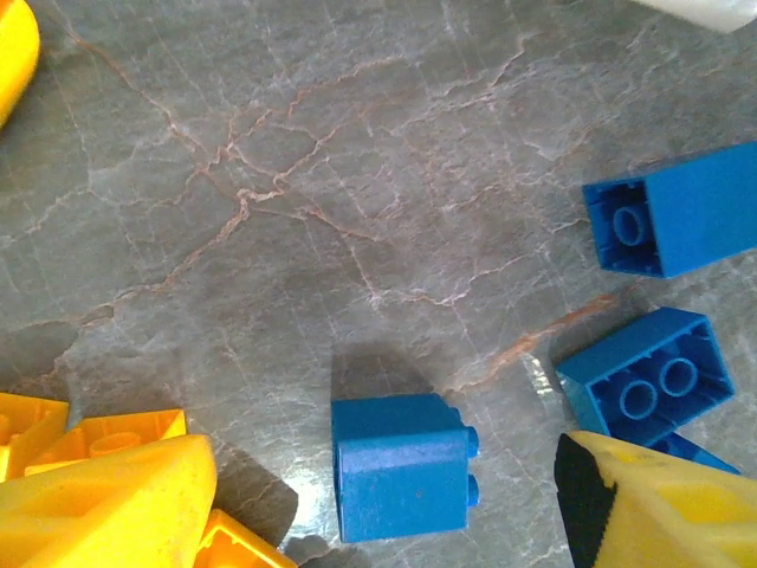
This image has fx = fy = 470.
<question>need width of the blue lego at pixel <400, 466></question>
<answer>3.9 cm.</answer>
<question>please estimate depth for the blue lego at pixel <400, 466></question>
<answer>13.3 cm.</answer>
